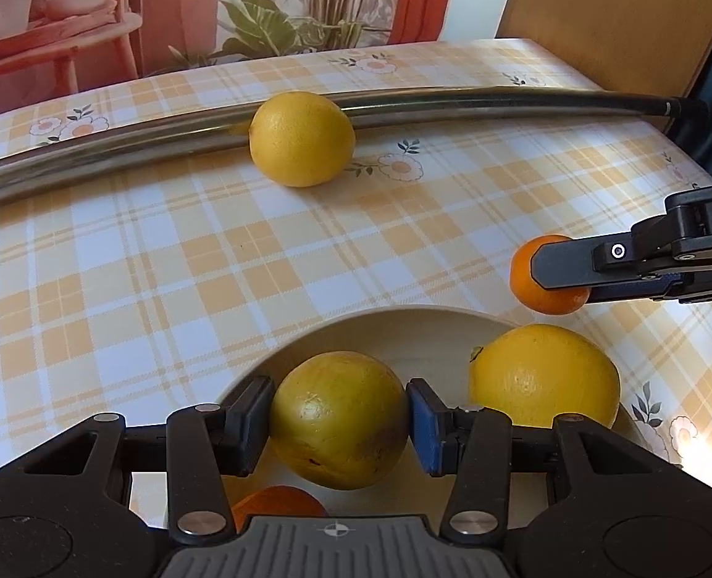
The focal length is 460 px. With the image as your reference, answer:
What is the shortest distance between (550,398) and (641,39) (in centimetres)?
62.8

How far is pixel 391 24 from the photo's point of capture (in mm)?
664

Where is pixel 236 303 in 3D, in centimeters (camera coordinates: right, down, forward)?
(-5.5, 0.7, 21.1)

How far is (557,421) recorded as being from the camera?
9.3 centimetres

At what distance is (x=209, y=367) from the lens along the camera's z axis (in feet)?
0.620

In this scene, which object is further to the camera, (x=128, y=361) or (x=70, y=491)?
(x=128, y=361)

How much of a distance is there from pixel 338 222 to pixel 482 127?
0.176 m

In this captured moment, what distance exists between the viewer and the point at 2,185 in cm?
20.8

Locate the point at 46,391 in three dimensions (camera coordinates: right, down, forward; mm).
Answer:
(-133, 45, 164)

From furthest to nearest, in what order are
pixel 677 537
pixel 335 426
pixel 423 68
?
pixel 423 68
pixel 335 426
pixel 677 537

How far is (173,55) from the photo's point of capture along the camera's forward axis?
584 millimetres

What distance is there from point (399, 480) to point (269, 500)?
61mm

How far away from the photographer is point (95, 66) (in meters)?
0.529

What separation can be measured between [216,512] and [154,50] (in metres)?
0.685

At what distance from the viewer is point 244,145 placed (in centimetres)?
28.5

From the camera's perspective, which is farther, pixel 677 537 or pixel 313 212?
pixel 313 212

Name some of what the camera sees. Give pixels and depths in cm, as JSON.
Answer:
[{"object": "large yellow-green fruit", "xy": [339, 417], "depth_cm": 12.1}, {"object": "counter", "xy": [160, 261], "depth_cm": 21.9}, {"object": "pale bowl", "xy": [396, 324], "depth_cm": 19.0}, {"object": "metal pole", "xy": [212, 132], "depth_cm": 25.6}]

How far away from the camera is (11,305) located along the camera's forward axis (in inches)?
7.24
